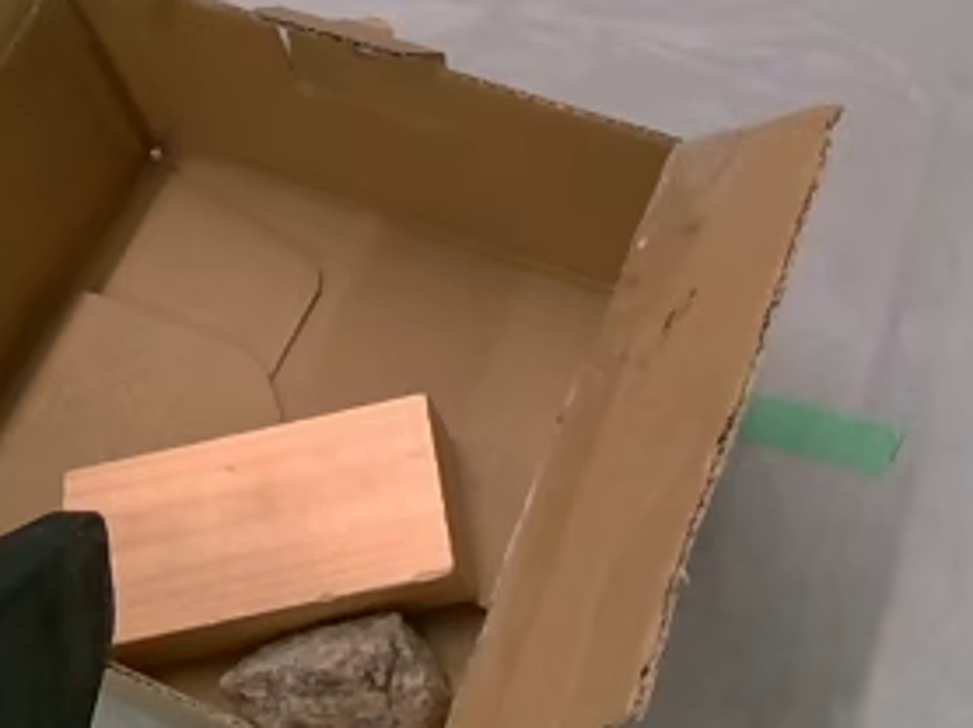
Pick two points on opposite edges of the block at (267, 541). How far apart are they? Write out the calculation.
True span ≈ 6.3 cm
Edge pixels: (245, 436), (287, 631)
Span in pixels = sqrt((287 - 245)^2 + (631 - 436)^2) = 199 px
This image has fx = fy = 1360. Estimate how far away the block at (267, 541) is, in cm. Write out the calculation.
Depth = focal length * true span / span in pixels = 1360 * 6.3 / 199 = 43.1 cm
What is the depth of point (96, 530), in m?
0.104
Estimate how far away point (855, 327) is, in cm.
48.3
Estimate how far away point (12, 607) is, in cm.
8.8
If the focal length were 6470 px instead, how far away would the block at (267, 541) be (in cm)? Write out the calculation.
Depth = focal length * true span / span in pixels = 6470 * 6.3 / 199 = 204.8 cm
